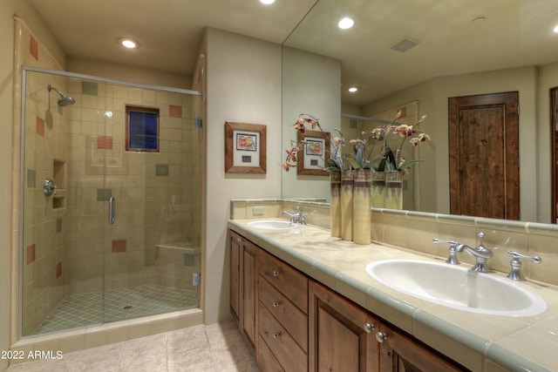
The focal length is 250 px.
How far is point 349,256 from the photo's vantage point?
102 cm

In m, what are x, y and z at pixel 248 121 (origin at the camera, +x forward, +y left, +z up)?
(2.25, 0.27, 0.57)

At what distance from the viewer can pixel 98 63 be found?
2.77m

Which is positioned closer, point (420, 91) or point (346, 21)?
point (420, 91)

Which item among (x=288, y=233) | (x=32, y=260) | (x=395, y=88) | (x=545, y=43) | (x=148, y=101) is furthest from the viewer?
(x=148, y=101)

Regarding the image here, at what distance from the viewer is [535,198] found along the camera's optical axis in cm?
80

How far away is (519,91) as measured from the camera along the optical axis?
835 millimetres

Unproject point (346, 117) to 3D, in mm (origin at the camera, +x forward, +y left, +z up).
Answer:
(1636, -435, 443)

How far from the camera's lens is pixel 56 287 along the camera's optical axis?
2199 millimetres

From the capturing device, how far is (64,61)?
8.56 feet

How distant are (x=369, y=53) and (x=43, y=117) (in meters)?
2.45

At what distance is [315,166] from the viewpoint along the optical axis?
6.68ft

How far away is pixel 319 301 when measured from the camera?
904 mm

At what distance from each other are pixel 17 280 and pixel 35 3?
2.01 metres

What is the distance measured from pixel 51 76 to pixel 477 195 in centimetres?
288

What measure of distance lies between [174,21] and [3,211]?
1.81 meters

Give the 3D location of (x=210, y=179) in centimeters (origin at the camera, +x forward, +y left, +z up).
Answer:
(212, 57, 6)

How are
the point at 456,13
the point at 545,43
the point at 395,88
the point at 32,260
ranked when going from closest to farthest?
the point at 545,43 < the point at 456,13 < the point at 395,88 < the point at 32,260

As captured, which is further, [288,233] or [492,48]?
[288,233]

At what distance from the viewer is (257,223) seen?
78.8 inches

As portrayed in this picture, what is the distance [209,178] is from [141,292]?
1389mm

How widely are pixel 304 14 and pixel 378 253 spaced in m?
1.87

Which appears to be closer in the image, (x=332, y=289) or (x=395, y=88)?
(x=332, y=289)
